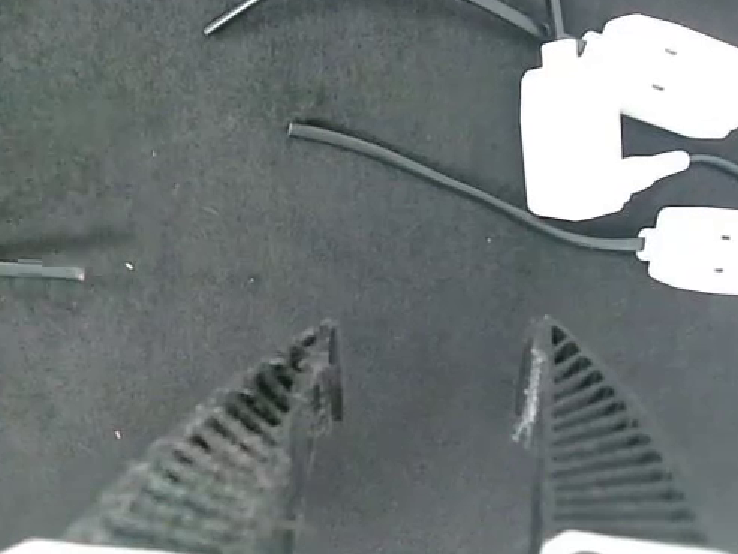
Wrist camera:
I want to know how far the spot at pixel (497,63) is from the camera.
22.6 cm
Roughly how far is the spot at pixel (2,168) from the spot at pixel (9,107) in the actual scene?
1.9 cm
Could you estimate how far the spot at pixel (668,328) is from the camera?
25.7 cm
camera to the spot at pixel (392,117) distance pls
22.5 cm
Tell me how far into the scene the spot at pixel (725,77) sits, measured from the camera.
20.7 cm
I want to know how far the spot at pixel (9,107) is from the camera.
20.9 cm
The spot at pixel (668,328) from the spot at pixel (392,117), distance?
13.3 cm
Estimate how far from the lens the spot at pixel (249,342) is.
23.6 cm
